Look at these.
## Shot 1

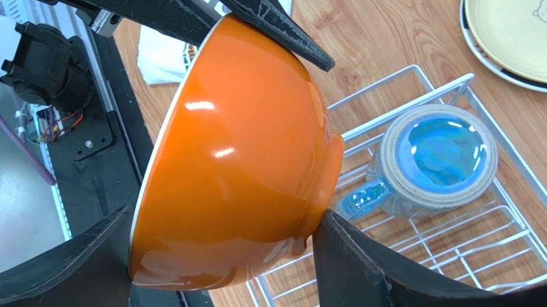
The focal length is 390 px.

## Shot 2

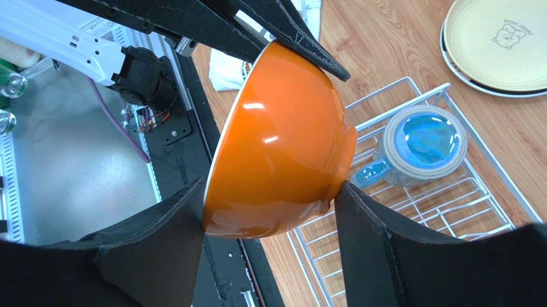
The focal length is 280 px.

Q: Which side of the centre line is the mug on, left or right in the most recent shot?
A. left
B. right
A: B
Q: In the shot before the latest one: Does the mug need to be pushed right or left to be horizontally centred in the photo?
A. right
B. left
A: B
